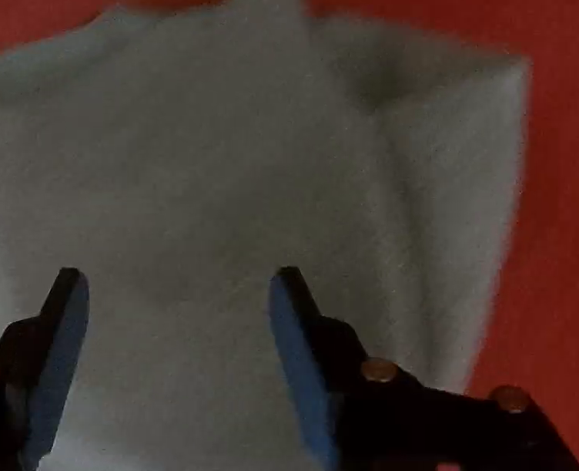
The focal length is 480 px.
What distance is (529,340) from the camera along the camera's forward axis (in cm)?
15.1

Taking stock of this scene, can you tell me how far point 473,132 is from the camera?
161mm

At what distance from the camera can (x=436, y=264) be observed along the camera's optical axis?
16.6 centimetres

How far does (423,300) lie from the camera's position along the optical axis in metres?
0.17

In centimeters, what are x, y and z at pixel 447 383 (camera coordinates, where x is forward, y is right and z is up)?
(16.1, 5.9, -5.5)

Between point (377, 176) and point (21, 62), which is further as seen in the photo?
point (21, 62)

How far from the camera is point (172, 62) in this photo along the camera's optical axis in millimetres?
198

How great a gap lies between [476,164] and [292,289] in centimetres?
8.9

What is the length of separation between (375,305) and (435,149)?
0.06m

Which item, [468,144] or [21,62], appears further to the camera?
[21,62]

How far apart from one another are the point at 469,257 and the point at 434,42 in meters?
0.08

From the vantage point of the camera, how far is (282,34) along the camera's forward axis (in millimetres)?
178

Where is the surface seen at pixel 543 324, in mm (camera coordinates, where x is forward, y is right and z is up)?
(149, 91, -34)

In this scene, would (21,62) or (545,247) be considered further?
(21,62)

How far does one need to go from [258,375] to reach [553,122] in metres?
0.15

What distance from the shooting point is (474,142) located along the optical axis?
16.1 centimetres

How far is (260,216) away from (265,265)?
0.02 metres

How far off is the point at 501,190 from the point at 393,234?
4.3cm

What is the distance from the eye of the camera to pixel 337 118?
174mm

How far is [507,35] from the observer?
0.497 ft

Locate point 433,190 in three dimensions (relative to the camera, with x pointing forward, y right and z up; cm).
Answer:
(16.7, 5.3, 1.4)
